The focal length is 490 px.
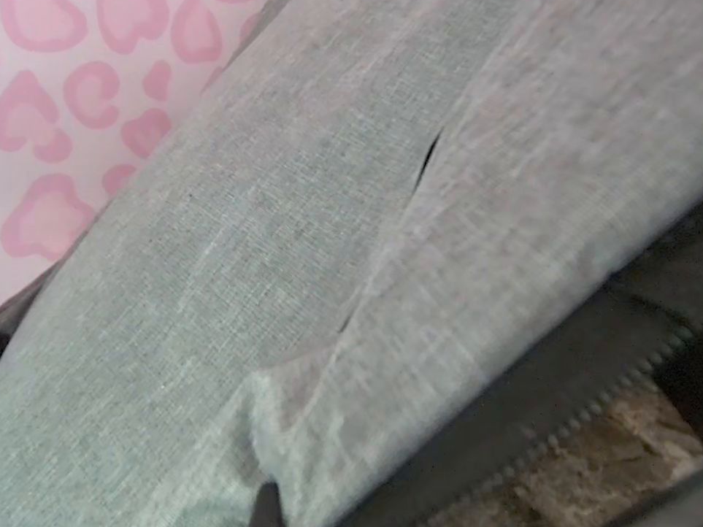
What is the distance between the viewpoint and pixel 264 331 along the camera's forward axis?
0.139 m

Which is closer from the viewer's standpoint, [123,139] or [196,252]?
[196,252]

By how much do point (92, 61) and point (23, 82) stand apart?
6.3 cm

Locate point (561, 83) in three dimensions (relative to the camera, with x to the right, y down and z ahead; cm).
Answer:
(3.9, -3.2, 9.7)

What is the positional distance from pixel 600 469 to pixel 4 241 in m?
0.499

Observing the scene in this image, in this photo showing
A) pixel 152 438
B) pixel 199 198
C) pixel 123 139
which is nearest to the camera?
pixel 152 438

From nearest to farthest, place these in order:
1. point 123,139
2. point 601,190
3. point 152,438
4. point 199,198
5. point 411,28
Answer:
1. point 601,190
2. point 152,438
3. point 411,28
4. point 199,198
5. point 123,139

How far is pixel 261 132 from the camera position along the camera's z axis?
190mm

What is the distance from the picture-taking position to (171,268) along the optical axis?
178 mm

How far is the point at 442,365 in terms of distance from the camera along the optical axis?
3.22 inches

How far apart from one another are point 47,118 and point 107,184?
0.085 m

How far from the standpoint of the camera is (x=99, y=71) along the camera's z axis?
435 millimetres

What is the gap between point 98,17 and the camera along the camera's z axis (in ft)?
1.364

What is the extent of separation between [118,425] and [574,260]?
13.8 cm

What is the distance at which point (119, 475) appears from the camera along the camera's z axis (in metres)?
0.142

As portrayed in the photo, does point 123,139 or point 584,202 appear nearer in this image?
point 584,202

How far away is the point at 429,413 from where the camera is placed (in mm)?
80

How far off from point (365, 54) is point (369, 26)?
17mm

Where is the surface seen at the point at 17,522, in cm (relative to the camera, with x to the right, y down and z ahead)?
(-11.2, 8.1, 15.5)

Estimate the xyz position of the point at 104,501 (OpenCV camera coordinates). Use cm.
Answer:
(-7.4, 6.5, 14.1)

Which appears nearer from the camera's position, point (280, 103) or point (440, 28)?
point (440, 28)

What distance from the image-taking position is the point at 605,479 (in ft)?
0.734

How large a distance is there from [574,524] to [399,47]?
0.628 ft
